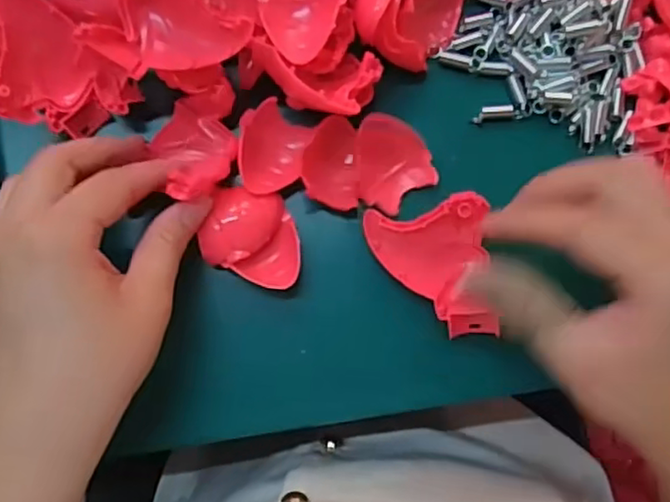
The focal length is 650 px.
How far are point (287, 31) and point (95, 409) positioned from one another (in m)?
0.18

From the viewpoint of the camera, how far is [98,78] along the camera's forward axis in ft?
1.02

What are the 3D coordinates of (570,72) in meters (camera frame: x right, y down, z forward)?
(0.116, -0.088, 0.321)

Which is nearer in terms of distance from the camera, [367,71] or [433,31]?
[367,71]

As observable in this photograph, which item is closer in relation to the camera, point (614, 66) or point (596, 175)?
point (596, 175)

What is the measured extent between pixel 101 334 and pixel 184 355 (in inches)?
3.08

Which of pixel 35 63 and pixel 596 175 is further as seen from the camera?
pixel 35 63

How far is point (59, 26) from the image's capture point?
0.972ft

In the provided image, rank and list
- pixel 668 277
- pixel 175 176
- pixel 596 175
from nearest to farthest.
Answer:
pixel 668 277 → pixel 596 175 → pixel 175 176

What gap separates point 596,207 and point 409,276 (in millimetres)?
91

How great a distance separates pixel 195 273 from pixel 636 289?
20.1 centimetres

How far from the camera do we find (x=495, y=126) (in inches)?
13.08

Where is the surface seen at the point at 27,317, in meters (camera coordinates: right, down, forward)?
(-0.113, 0.025, 0.239)

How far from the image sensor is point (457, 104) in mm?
332

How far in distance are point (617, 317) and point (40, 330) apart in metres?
0.21

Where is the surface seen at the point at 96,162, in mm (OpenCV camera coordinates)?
(-107, -40, 293)

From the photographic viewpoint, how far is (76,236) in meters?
0.25

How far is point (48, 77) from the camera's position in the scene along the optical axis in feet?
0.99

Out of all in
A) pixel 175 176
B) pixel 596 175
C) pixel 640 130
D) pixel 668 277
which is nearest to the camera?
pixel 668 277

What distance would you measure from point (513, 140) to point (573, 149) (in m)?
0.03

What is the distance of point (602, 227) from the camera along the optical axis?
25.0 cm

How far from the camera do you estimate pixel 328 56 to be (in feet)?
0.97

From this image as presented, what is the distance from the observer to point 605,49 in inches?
12.66
